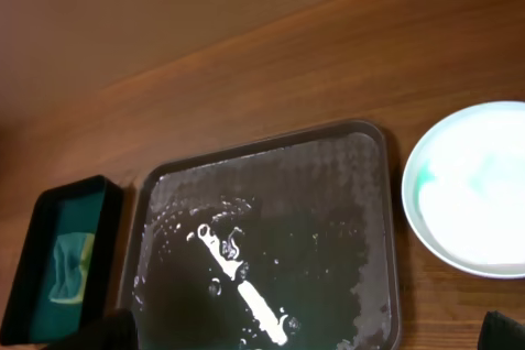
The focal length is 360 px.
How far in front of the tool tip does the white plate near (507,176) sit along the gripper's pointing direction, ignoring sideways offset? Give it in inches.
11.0

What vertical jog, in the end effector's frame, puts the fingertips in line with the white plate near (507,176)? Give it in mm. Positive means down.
65

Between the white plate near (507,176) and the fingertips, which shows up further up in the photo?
the white plate near (507,176)

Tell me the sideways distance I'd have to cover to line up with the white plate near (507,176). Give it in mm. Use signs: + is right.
209

